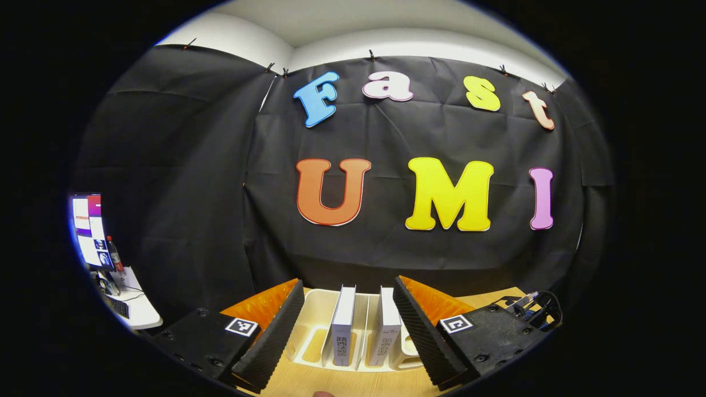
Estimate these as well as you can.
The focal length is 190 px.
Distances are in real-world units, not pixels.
As the crow flies, pixel column 316, row 231 to pixel column 319, row 322 is 0.381m.
In this image, the depth of pixel column 263, row 271 is roughly 0.720m.
Pixel column 316, row 231 lies at roughly 0.672m from the camera.
Pixel column 405, row 126 has a depth from the camera of 0.628m.
The segment joining pixel column 263, row 271 and pixel column 405, row 126 has a length of 0.942m.
